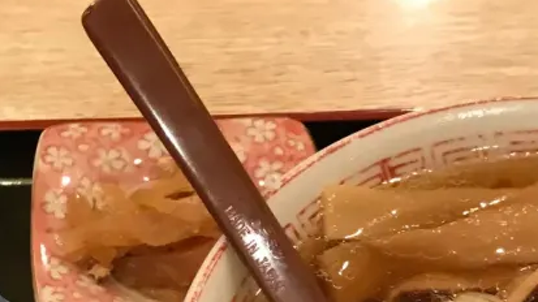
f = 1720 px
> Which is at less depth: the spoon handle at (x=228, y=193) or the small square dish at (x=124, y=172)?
It's the spoon handle.
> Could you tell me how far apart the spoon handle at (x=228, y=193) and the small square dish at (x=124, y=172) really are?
~10.1 centimeters
